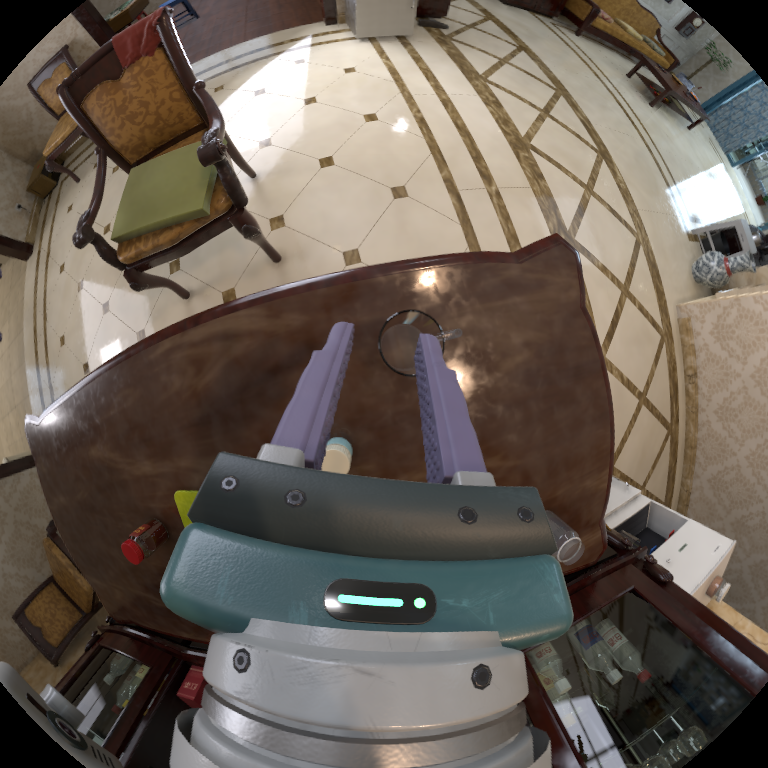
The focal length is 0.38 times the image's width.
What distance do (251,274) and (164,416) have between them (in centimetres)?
94.6

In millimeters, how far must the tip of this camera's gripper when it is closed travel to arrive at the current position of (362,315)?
312

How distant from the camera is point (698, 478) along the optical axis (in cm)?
124.7

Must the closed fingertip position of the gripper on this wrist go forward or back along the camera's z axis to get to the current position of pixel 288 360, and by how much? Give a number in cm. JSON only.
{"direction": "forward", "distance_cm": 29.7}

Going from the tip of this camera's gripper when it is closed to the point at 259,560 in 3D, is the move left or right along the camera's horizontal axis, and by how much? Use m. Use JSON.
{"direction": "left", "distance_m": 0.023}

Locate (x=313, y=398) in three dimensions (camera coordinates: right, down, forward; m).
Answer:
(-0.024, 0.005, 0.099)

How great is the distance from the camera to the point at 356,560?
0.152 feet

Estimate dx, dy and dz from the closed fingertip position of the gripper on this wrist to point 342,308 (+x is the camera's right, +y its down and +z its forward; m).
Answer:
(-0.068, -0.098, 0.295)

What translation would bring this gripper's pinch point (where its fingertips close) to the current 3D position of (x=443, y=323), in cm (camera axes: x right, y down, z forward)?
(9.8, -7.6, 30.5)

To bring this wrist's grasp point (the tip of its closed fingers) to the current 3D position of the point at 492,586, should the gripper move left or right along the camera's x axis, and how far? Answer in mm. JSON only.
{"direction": "right", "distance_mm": 20}

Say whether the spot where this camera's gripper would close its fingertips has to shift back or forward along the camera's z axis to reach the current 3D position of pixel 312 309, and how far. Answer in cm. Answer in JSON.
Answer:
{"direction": "forward", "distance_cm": 29.3}

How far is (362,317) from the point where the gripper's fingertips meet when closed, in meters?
0.31

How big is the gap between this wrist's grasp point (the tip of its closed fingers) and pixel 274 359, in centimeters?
34.8

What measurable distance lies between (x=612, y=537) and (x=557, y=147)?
2112 millimetres

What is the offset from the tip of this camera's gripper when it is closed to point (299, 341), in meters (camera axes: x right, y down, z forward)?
(-0.139, -0.045, 0.296)

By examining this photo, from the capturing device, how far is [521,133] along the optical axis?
1.19 metres

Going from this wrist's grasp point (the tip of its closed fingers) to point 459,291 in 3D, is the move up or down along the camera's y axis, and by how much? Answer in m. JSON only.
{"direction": "up", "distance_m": 0.132}

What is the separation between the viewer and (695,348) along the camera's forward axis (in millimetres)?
1217

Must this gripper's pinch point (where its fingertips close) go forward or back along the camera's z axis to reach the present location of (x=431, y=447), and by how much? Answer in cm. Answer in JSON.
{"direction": "back", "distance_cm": 6.6}

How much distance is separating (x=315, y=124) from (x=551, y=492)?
6.281 feet
